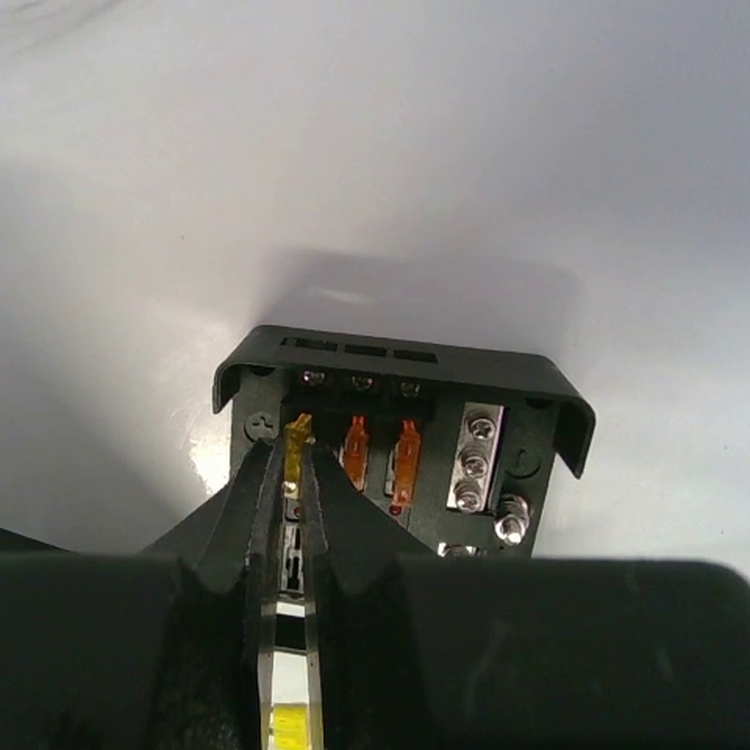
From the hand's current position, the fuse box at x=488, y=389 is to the right.
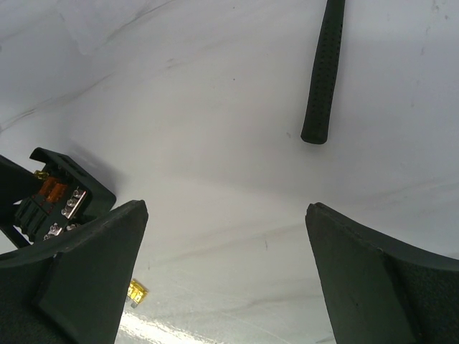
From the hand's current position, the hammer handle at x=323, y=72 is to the right.
